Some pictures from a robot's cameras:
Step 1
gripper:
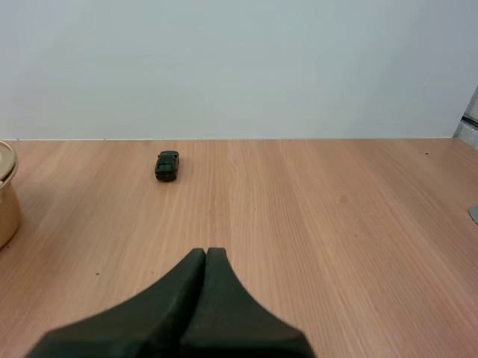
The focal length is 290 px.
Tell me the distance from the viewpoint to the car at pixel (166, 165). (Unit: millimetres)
380
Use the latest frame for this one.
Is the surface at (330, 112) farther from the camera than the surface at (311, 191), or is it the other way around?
surface at (330, 112)
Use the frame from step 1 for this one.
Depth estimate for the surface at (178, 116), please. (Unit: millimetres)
459
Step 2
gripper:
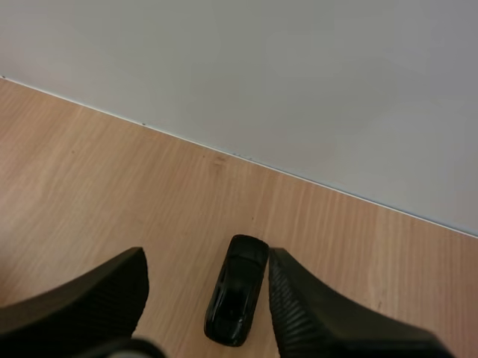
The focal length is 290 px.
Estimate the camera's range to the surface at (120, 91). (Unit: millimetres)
210
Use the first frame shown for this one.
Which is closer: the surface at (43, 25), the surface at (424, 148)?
surface at (43, 25)
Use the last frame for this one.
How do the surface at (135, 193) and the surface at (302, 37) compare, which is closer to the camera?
surface at (302, 37)
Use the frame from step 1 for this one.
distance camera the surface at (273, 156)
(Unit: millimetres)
447
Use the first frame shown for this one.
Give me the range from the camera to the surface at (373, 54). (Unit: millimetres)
423
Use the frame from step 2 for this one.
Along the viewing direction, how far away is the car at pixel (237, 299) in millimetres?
169
